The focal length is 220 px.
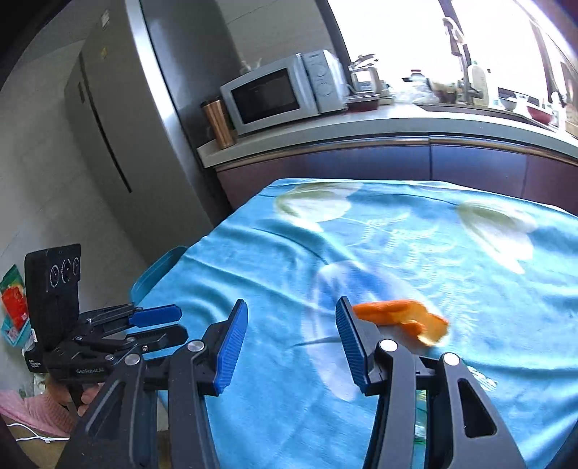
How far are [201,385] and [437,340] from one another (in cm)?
16.3

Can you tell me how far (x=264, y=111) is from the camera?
0.73 metres

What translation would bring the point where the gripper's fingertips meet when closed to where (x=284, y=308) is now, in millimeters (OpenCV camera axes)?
(-7, 23, 90)

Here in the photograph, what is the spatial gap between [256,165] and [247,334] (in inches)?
23.47

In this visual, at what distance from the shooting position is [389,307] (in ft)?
0.55

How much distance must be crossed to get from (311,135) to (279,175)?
17.2 centimetres

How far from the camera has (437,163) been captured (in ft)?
1.51

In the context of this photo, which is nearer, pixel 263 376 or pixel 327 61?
pixel 263 376

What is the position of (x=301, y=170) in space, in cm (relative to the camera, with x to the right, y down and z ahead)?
(3.4, -23.9, 63.6)

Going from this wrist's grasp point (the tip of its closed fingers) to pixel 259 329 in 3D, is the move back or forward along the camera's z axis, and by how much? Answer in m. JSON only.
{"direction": "forward", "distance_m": 0.078}

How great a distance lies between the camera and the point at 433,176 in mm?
490

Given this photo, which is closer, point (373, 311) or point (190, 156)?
point (373, 311)

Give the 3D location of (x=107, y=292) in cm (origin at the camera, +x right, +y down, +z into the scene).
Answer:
(-122.8, 28.7, 108.9)

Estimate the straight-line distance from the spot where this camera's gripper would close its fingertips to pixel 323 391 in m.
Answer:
0.08

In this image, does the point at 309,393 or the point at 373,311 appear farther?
the point at 373,311

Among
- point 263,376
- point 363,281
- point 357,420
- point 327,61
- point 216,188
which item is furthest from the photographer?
point 216,188

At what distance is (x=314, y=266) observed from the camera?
25.2 cm

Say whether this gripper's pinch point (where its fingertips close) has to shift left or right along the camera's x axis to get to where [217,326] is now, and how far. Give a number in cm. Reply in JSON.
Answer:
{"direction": "left", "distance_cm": 3.5}

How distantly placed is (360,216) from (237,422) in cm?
28.8

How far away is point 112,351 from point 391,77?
119.4cm

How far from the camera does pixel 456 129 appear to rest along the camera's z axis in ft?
1.25

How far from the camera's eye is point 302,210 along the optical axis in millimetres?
358

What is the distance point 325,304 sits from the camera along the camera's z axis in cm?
20.8

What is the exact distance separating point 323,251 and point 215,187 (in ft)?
2.30

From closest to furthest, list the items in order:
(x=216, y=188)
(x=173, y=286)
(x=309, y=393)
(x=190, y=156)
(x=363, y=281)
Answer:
1. (x=309, y=393)
2. (x=363, y=281)
3. (x=173, y=286)
4. (x=190, y=156)
5. (x=216, y=188)

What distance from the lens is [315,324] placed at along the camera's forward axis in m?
0.20

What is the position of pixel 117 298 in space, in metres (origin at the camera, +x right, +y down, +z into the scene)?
(-1.188, 0.335, 1.161)
